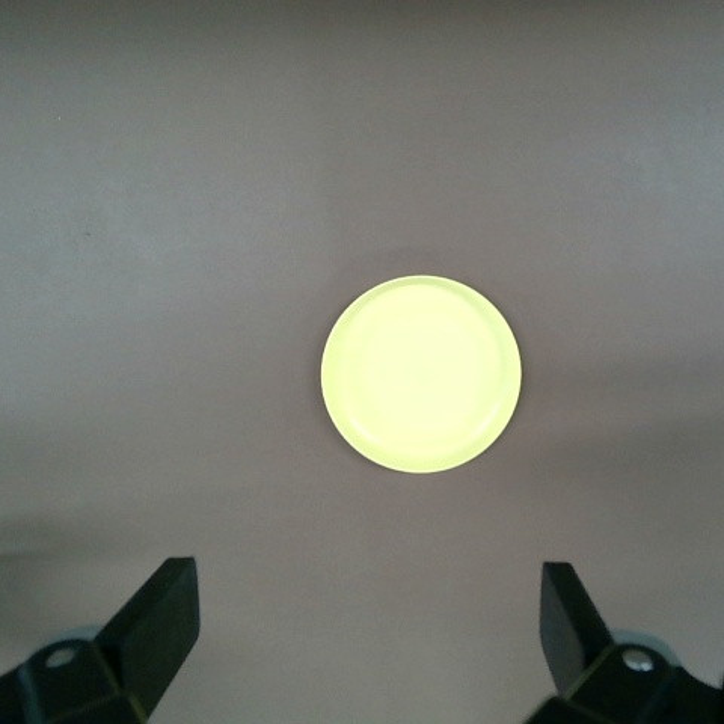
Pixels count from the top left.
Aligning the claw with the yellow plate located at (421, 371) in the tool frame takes 2.1 centimeters right and 0.8 centimeters up.
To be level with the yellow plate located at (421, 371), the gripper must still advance 38.8 centimeters.
